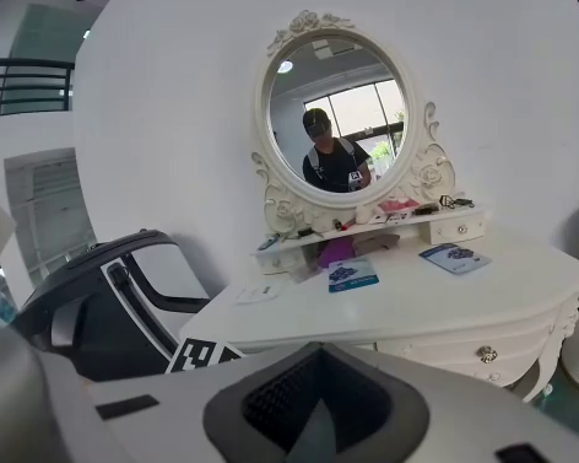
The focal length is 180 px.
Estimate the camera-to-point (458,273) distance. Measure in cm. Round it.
Point (458,273) sits about 28 cm away.
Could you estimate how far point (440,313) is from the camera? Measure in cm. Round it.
Roughly 21 cm from the viewpoint.
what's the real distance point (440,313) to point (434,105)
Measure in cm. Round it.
~58 cm
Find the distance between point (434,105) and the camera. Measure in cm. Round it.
I'd estimate 40 cm.
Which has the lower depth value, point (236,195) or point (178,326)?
Point (178,326) is closer.
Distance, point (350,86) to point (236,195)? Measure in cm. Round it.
The distance is about 55 cm.
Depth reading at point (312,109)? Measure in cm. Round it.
Somewhere near 57 cm.
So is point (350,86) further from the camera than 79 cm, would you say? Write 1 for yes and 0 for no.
0
